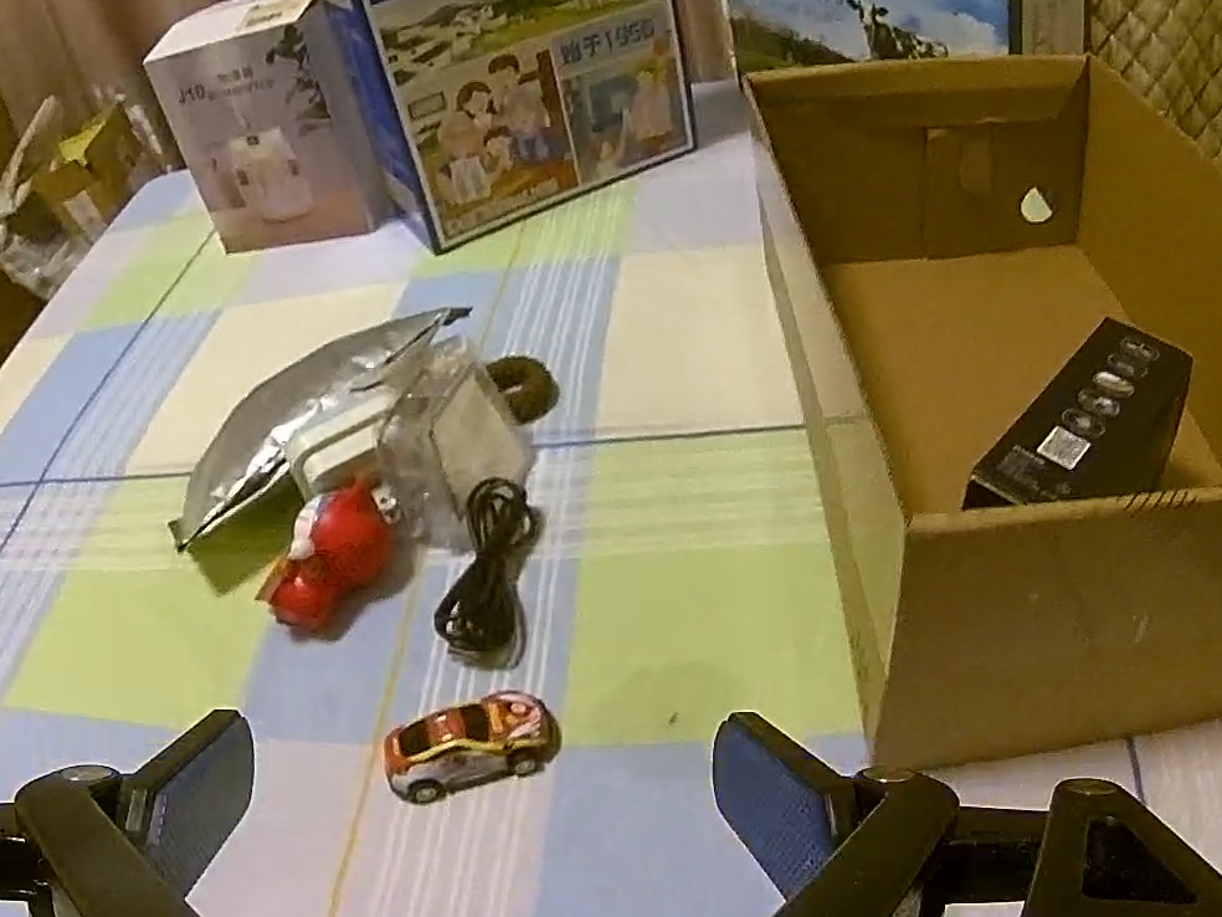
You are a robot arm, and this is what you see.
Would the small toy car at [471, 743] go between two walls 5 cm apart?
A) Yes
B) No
A
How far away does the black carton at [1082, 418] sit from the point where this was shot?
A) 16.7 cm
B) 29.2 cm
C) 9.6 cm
B
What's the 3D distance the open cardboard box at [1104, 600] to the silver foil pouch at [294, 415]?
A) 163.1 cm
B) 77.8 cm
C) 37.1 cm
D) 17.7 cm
C
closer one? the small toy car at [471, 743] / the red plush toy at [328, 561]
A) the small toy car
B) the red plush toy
A
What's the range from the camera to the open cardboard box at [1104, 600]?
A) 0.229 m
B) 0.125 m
A
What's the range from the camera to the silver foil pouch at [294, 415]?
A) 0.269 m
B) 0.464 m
B
